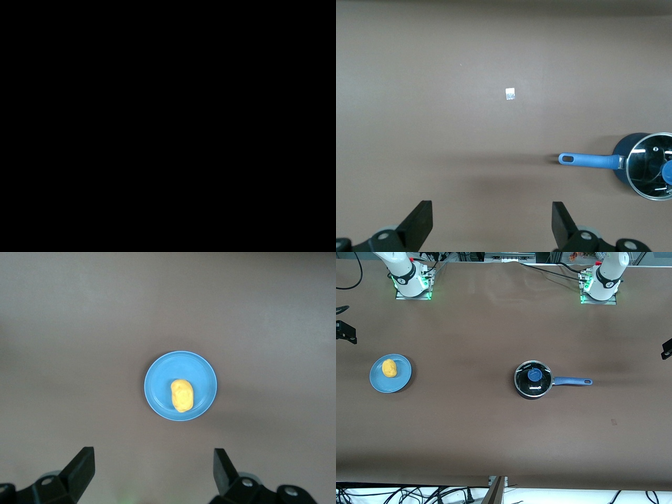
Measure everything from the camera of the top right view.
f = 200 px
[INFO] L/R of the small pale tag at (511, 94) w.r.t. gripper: right
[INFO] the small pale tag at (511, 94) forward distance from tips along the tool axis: 416 mm
